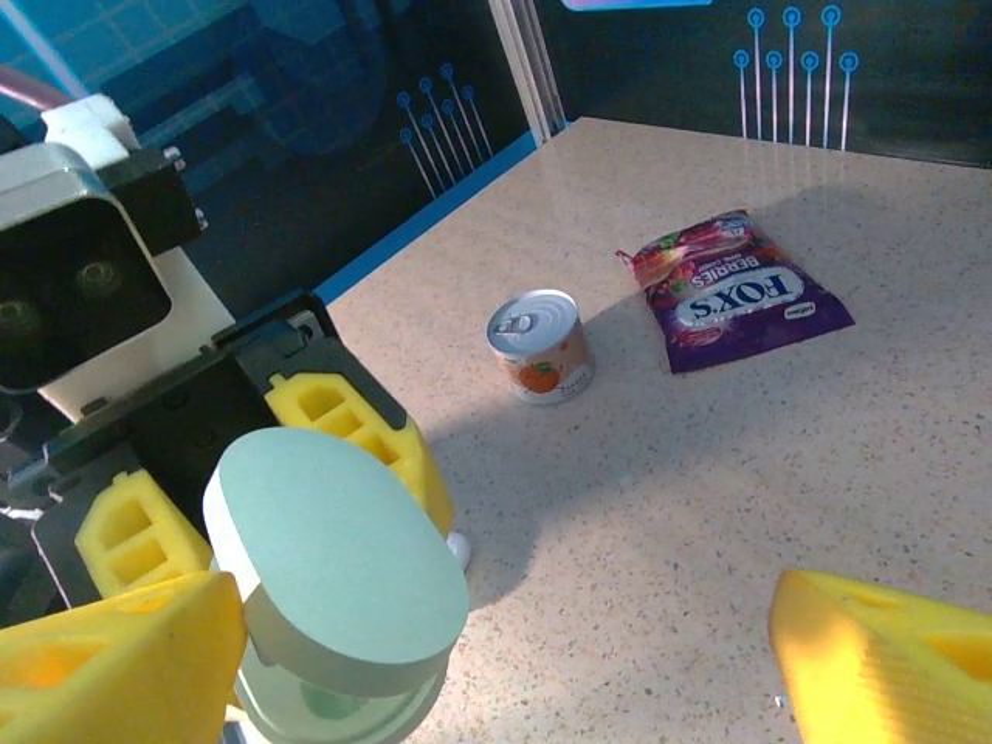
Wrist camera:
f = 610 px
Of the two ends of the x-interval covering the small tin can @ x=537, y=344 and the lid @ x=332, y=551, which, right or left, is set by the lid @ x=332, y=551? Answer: Left.
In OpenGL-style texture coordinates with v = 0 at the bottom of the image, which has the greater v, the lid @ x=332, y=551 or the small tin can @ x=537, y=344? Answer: The small tin can.
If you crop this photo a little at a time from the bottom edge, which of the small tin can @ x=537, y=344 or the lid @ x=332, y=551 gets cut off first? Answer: The lid.
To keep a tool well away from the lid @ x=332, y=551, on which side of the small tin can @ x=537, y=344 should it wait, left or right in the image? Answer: Right.
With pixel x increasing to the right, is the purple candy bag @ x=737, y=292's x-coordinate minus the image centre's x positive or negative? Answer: Positive.
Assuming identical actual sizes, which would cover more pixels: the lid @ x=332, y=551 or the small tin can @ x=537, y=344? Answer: The lid.
